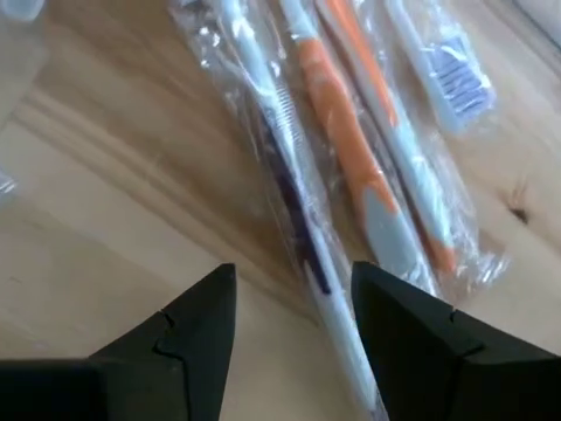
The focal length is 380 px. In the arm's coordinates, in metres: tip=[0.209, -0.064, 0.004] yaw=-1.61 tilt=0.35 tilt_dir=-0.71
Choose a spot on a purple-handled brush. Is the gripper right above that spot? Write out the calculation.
Purple-handled brush: pixel (295, 208)
Where the gripper would land: (281, 258)
Offset right in the image: about 0.002 m
Offset up in the image: about 0.017 m
Image right, in the arm's axes = (cos(yaw), sin(yaw)) = (cos(-1.61), sin(-1.61)) = (-0.039, -0.999)
Image up, in the arm's axes = (-sin(yaw), cos(yaw)) = (0.999, -0.039)
Move = offset right * image right + offset up * image up = 0.002 * (-0.039, -0.999) + 0.017 * (0.999, -0.039) = (0.017, -0.003) m
Target = tip + move = (0.209, -0.064) + (0.017, -0.003) = (0.226, -0.067) m
Length of the move = sqrt(0.017^2 + (-0.003)^2) = 0.017 m
Lined up (within 0.02 m)? 0.017 < 0.02, so yes
